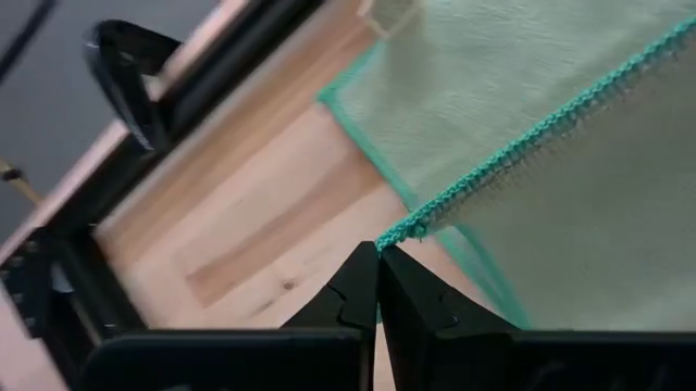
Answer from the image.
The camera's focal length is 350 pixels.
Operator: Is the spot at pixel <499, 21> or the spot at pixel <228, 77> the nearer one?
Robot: The spot at pixel <499, 21> is the nearer one.
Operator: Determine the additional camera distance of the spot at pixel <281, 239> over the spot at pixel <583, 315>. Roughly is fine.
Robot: 4 centimetres behind.
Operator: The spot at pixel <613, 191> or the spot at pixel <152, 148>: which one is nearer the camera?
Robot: Looks like the spot at pixel <613, 191>.
